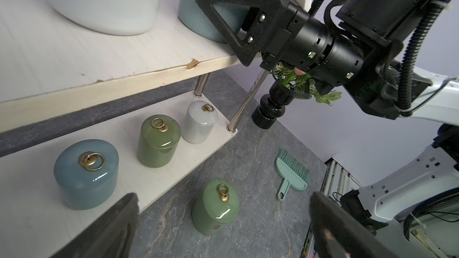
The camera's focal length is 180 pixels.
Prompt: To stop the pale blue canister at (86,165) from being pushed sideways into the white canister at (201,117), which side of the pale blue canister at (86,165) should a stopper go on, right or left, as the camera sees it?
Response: right

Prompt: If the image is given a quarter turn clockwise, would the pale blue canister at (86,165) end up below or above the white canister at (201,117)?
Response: above

